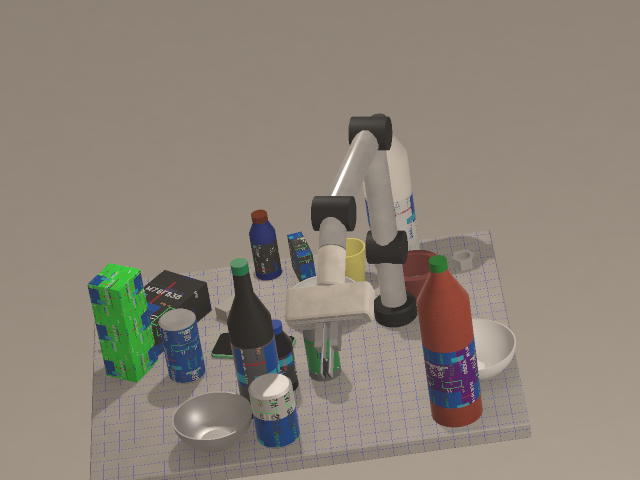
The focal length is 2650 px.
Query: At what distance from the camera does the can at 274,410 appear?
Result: I'd say 4.46m.
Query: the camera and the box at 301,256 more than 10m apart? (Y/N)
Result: N
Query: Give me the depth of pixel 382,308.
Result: 4.76m, roughly.
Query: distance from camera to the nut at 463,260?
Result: Approximately 4.89m.
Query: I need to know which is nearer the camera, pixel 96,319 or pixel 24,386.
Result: Pixel 96,319 is nearer.
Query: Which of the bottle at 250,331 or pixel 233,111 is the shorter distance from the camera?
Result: The nearer one is the bottle at 250,331.
